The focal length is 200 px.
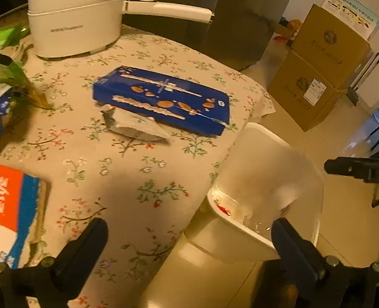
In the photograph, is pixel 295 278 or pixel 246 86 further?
pixel 246 86

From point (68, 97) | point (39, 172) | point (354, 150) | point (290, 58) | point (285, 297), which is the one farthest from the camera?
point (354, 150)

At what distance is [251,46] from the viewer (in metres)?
0.88

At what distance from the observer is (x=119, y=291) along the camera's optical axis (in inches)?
5.19

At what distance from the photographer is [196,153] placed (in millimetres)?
237

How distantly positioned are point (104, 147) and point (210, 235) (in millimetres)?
249

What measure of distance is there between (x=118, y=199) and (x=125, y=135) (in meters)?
0.08

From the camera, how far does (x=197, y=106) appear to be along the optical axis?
239 millimetres

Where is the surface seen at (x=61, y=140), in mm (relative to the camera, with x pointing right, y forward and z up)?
(-159, 205, 20)

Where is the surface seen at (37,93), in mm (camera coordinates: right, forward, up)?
(-195, 184, 81)

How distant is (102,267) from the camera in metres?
0.14

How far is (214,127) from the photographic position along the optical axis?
239 mm

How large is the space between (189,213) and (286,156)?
29.0cm

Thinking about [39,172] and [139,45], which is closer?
[39,172]

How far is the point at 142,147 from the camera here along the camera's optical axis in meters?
0.23

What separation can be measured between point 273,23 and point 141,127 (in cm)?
114.4

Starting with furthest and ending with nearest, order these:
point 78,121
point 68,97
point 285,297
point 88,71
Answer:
point 285,297, point 88,71, point 68,97, point 78,121

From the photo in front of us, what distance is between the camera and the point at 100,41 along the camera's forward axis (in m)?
0.32

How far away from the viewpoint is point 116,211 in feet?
0.57

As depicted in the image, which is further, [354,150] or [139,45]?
[354,150]

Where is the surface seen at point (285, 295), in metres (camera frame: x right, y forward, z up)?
(0.236, 0.336, -0.338)

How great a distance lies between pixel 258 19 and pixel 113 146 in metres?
0.87

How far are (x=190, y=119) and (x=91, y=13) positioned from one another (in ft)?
0.93
